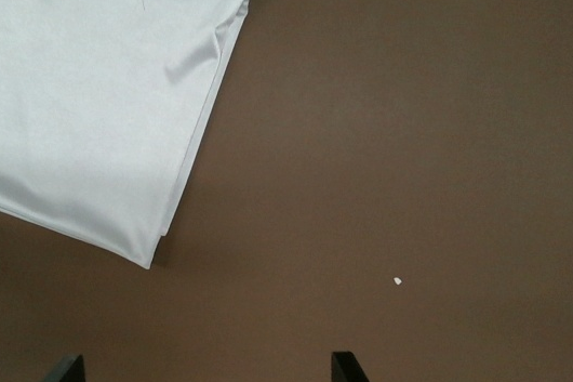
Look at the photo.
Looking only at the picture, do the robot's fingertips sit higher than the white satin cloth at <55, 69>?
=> no
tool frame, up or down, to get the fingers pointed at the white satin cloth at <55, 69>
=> up
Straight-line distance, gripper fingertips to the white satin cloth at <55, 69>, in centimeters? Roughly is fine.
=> 44
